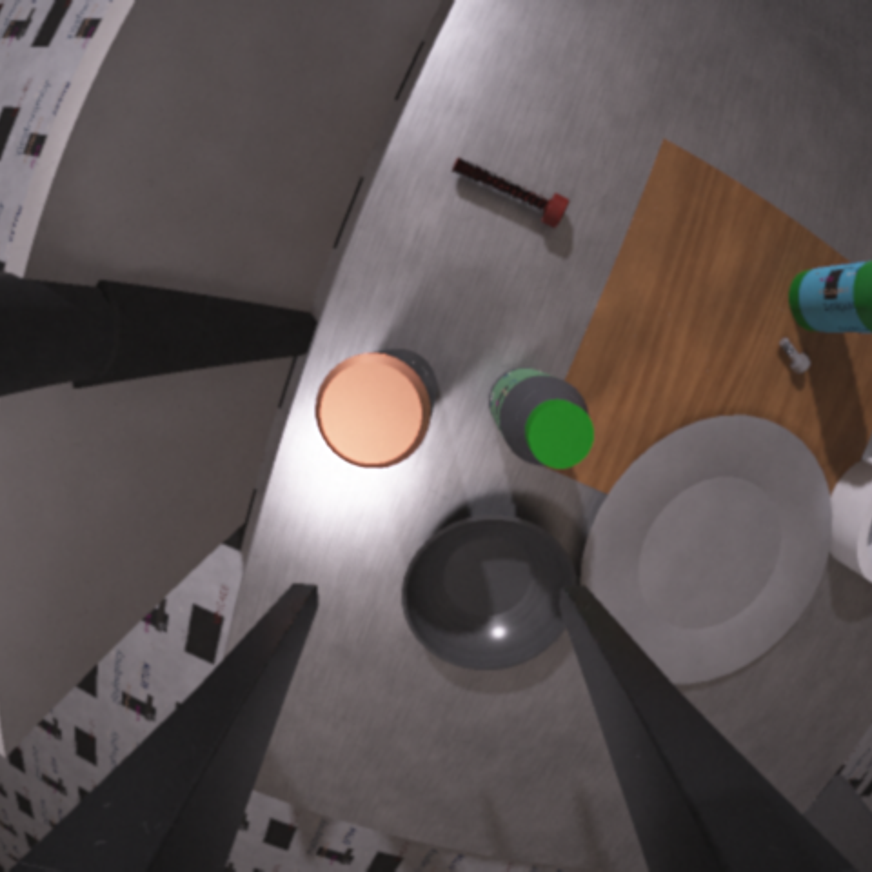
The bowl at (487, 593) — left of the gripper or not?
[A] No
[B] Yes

A

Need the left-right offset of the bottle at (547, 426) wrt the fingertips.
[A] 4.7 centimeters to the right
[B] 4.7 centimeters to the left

A

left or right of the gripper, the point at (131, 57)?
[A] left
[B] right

A

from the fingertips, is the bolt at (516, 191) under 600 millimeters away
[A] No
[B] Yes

B

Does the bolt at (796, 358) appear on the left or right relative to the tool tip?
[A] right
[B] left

A

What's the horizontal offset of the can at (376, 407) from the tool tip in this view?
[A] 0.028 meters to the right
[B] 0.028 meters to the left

B

